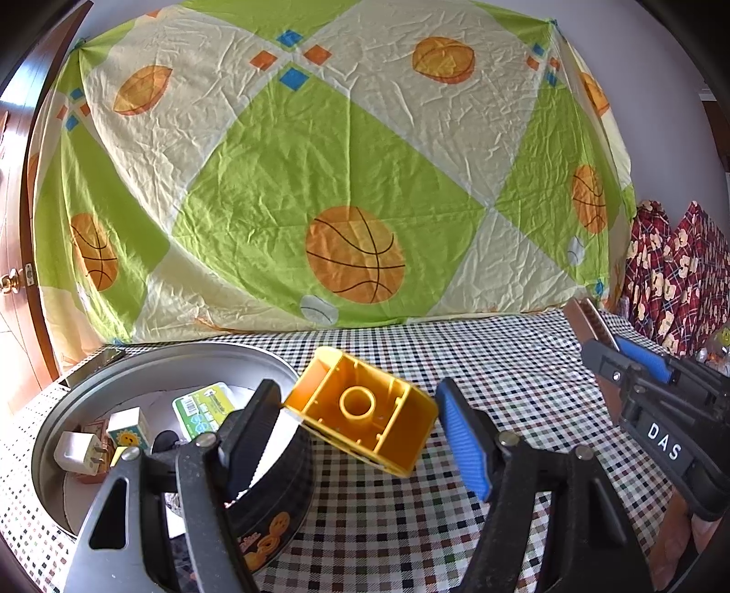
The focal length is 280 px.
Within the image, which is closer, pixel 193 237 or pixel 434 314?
pixel 193 237

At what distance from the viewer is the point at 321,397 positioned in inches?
3.99

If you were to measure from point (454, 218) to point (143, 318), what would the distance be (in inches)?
23.32

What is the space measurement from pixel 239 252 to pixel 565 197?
2.114 feet

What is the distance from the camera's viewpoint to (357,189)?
0.396m

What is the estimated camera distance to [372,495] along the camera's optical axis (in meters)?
0.176

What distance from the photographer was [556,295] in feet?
1.615

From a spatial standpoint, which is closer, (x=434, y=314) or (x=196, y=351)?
(x=196, y=351)

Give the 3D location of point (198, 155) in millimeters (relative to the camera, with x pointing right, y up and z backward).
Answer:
(-253, 250, -343)

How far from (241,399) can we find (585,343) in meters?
0.324

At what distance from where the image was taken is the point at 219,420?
0.171 meters

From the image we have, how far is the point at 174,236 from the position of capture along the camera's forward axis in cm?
39.2

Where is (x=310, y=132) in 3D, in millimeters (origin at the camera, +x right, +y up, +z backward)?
(-70, 274, -359)

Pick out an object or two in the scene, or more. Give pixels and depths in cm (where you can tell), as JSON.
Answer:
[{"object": "checkered tablecloth", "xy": [501, 365], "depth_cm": 34.1}, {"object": "green-and-white packet", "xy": [204, 406], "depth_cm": 18.3}, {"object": "round tin", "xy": [273, 492], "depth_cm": 12.5}, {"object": "yellow toy building block", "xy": [362, 412], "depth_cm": 10.3}, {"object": "white plug adapter", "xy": [76, 454]}]

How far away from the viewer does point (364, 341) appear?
0.437 metres

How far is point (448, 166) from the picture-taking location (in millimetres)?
399

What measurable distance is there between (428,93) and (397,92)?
5.5 centimetres

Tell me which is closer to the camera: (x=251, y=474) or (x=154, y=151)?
(x=251, y=474)
